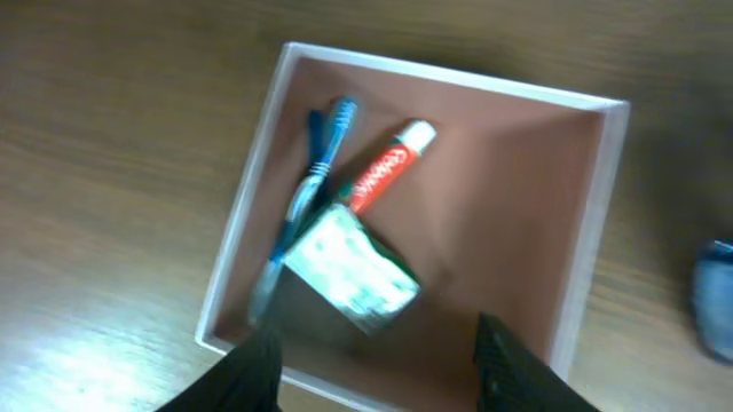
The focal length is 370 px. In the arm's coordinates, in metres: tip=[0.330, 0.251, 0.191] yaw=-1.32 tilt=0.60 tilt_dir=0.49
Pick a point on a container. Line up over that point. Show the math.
Container: at (489, 215)
Where the gripper would land: (403, 292)
Offset right in the picture ≈ 0.064 m
Offset up in the picture ≈ 0.057 m
Picture right, in the arm's axes = (cos(yaw), sin(yaw)) = (cos(-1.32), sin(-1.32)) = (0.248, -0.969)
Picture up, in the arm's axes = (-sin(yaw), cos(yaw)) = (0.969, 0.248)
Move = offset right × picture right + offset up × picture up = 0.064 × (0.248, -0.969) + 0.057 × (0.969, 0.248) = (0.071, -0.048) m
New position = tip + move = (0.330, 0.251) + (0.071, -0.048) = (0.401, 0.203) m
Distance to move = √(0.071² + (-0.048)²) = 0.086 m
Already lined up (within 0.02 m)? 0.086 ≥ 0.02, so no
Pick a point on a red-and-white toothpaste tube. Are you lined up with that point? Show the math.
Red-and-white toothpaste tube: at (360, 193)
Where the gripper would land: (403, 292)
Offset right in the picture ≈ -0.032 m
Offset up in the picture ≈ 0.071 m
Picture right, in the arm's axes = (cos(yaw), sin(yaw)) = (cos(-1.32), sin(-1.32)) = (0.248, -0.969)
Picture up, in the arm's axes = (-sin(yaw), cos(yaw)) = (0.969, 0.248)
Move = offset right × picture right + offset up × picture up = -0.032 × (0.248, -0.969) + 0.071 × (0.969, 0.248) = (0.061, 0.049) m
New position = tip + move = (0.330, 0.251) + (0.061, 0.049) = (0.391, 0.300) m
Distance to move = √(0.061² + 0.049²) = 0.078 m
Lined up (within 0.02 m)? 0.078 ≥ 0.02, so no
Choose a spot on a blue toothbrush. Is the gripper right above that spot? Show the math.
Blue toothbrush: at (345, 108)
Where the gripper would land: (403, 292)
Offset right in the picture ≈ -0.046 m
Offset up in the picture ≈ 0.141 m
Picture right, in the arm's axes = (cos(yaw), sin(yaw)) = (cos(-1.32), sin(-1.32)) = (0.248, -0.969)
Picture up, in the arm's axes = (-sin(yaw), cos(yaw)) = (0.969, 0.248)
Move = offset right × picture right + offset up × picture up = -0.046 × (0.248, -0.969) + 0.141 × (0.969, 0.248) = (0.125, 0.080) m
New position = tip + move = (0.330, 0.251) + (0.125, 0.080) = (0.455, 0.331) m
Distance to move = √(0.125² + 0.080²) = 0.148 m
Lined up (within 0.02 m)? 0.148 ≥ 0.02, so no
